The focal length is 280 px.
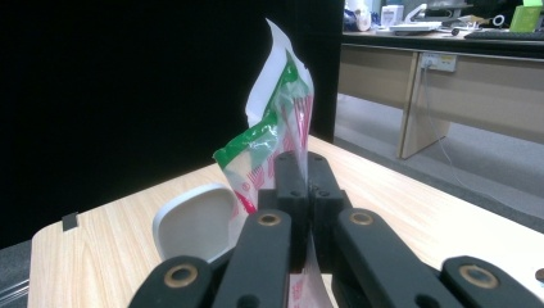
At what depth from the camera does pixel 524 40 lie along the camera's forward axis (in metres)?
0.99

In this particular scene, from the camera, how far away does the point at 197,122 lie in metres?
0.83

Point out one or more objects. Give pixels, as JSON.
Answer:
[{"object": "bag", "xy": [276, 138]}]

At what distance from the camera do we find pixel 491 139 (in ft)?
6.36

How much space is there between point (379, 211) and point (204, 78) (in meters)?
0.59

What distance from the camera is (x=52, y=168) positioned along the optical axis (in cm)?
69.7

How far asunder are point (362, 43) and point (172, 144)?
4.000 ft

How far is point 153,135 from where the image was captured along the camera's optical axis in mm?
784

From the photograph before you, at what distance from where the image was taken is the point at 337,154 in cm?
62.6

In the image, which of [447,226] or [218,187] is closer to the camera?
[218,187]

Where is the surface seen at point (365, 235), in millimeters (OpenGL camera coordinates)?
(21, -18, -63)

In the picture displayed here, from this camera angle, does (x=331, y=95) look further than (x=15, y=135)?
Yes

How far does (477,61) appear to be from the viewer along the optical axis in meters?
1.27

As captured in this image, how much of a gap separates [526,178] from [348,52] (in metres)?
1.24

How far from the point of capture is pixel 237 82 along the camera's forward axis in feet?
2.80

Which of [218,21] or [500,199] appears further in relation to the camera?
[500,199]

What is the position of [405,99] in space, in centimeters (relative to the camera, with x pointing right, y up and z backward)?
(78.3, 31.8, -162.0)

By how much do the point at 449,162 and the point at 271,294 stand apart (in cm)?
201.2
